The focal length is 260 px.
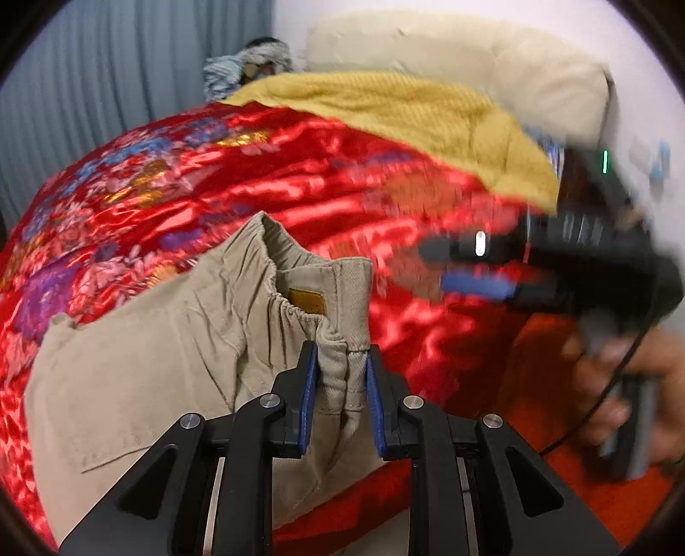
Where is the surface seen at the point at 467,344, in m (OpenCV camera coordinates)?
(0.106, 0.050, 0.196)

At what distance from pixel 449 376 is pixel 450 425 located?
0.405 ft

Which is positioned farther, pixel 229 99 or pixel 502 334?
pixel 229 99

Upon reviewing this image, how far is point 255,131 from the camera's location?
606 mm

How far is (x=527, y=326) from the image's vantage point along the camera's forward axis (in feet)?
0.71

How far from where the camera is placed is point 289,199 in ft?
1.18

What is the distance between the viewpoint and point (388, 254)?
28.0cm

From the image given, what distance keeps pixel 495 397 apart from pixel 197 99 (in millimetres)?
2448

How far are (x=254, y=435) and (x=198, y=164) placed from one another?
0.59m

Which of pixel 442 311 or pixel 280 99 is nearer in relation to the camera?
pixel 442 311

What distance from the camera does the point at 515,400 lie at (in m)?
0.17

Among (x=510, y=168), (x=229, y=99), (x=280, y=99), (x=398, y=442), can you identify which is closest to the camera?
(x=398, y=442)

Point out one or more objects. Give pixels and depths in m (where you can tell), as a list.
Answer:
- blue curtain (107, 64)
- bunched elastic waistband (300, 274)
- yellow blanket (407, 107): 0.648 m
- red flowered bedspread (300, 171): 0.423 m
- cream headboard (471, 47)

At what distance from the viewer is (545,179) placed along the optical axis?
0.38 metres

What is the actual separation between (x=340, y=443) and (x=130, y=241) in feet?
1.26

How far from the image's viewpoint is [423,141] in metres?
0.57

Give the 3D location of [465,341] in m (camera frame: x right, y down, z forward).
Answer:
(0.104, 0.048, 0.197)

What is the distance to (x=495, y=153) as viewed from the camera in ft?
1.55
